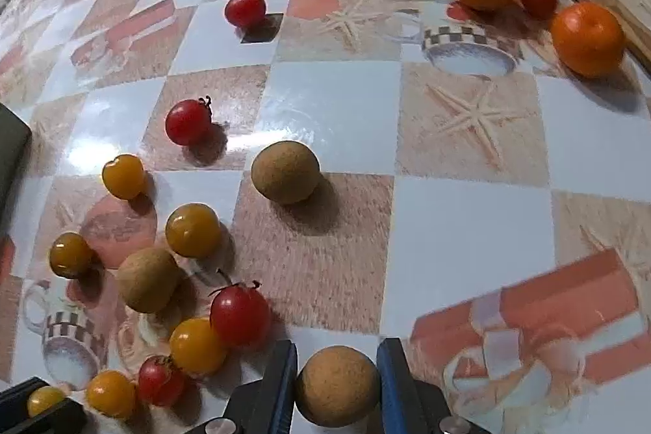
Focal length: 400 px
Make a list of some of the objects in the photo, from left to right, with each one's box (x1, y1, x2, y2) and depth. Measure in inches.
1. red cherry tomato: [138, 355, 186, 407]; 5.3 in
2. red cherry tomato: [165, 97, 212, 146]; 6.5 in
3. yellow cherry tomato: [165, 203, 222, 259]; 5.8 in
4. yellow cherry tomato: [170, 317, 227, 377]; 5.3 in
5. red cherry tomato: [210, 282, 272, 348]; 5.3 in

